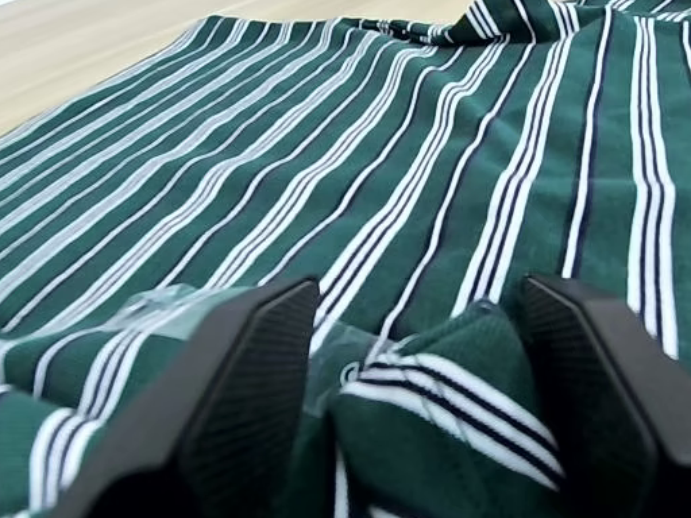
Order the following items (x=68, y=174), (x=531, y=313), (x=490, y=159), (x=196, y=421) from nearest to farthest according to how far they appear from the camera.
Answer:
(x=196, y=421) → (x=531, y=313) → (x=490, y=159) → (x=68, y=174)

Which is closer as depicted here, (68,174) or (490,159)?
(490,159)

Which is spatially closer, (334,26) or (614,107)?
(614,107)

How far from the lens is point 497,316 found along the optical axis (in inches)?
3.42

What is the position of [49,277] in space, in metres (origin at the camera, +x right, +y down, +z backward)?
(-0.110, 0.007, -0.164)

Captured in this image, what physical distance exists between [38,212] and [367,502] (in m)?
0.20

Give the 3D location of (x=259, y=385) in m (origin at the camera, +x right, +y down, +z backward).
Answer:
(-0.014, 0.021, -0.068)

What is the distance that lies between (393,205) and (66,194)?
154mm

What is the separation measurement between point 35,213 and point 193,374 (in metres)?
0.18

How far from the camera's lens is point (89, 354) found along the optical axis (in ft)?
0.37

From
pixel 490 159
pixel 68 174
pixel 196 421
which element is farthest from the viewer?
pixel 68 174

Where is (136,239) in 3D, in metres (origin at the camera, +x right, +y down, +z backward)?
(-0.081, -0.007, -0.169)

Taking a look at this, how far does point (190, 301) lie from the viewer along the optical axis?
0.13m

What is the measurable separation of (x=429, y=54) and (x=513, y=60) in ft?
0.17

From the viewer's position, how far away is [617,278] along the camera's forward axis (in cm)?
10.2

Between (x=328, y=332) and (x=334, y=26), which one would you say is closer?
(x=328, y=332)

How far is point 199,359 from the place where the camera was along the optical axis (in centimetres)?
6.3

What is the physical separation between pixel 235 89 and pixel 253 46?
70 mm

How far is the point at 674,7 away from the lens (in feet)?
0.78

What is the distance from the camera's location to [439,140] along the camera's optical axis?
175 millimetres

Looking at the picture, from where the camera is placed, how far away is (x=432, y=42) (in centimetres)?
25.4

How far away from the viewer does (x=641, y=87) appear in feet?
0.56

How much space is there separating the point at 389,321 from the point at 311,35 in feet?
0.85
